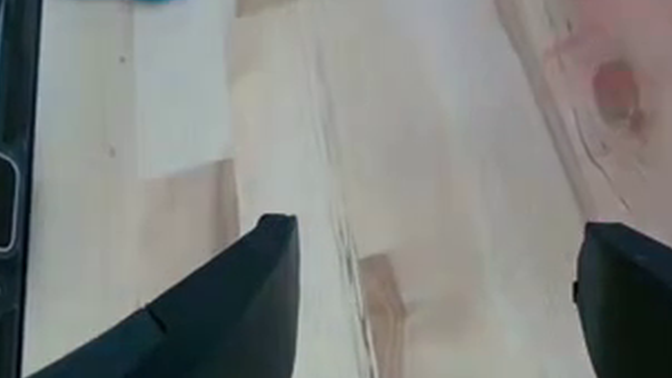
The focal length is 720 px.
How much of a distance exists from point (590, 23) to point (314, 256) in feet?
0.464

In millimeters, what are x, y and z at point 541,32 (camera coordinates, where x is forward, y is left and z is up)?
(282, -83, 63)

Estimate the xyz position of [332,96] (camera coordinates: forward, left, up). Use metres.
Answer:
(0.298, 0.001, 0.039)

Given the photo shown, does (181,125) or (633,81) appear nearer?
(633,81)

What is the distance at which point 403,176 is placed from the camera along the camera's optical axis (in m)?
0.276

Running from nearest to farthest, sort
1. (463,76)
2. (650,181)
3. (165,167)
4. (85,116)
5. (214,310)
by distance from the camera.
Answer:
(214,310) < (650,181) < (463,76) < (165,167) < (85,116)

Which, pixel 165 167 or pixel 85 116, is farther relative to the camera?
pixel 85 116

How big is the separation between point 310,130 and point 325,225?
4.2 cm

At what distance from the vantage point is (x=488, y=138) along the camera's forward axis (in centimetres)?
27.1

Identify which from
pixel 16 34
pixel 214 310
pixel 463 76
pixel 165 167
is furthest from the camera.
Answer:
pixel 16 34

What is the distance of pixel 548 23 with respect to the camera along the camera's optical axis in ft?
0.925

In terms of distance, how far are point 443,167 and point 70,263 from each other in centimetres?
15.6

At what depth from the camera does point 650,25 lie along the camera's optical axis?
26.9 centimetres

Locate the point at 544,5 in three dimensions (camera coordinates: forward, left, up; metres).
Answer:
(0.286, -0.085, 0.075)

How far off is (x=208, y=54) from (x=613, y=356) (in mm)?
262

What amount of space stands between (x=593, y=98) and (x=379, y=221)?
0.304ft

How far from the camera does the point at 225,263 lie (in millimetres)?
90

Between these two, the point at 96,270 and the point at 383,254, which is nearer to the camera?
the point at 383,254

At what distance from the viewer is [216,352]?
2.75 inches

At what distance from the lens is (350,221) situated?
0.275m

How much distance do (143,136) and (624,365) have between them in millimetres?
260

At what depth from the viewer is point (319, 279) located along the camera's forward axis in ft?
0.888

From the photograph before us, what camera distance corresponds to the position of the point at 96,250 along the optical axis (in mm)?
302
